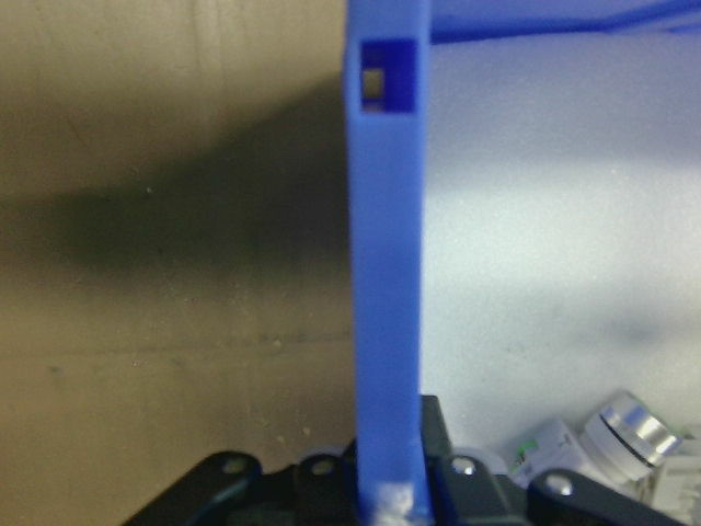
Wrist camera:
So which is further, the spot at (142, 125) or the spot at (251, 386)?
The spot at (251, 386), I'd say.
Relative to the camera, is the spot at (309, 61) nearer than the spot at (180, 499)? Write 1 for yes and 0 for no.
0
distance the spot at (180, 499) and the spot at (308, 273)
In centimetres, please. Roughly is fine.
Close to 14 cm.
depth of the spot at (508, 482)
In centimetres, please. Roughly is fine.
The camera is 11 cm from the spot at (508, 482).
